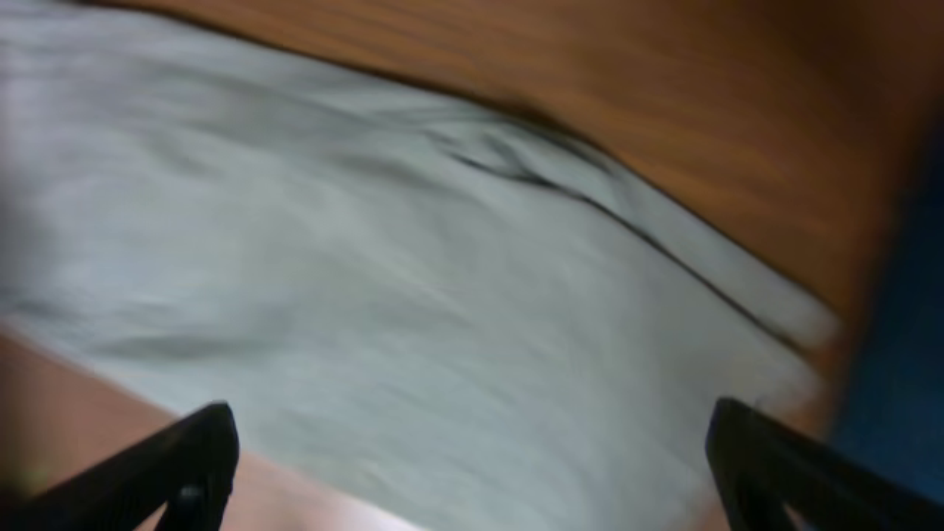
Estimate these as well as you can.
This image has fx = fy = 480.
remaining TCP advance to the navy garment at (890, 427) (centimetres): 18.6
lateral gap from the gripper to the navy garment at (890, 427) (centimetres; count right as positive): 29.6
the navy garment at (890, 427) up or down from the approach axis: down
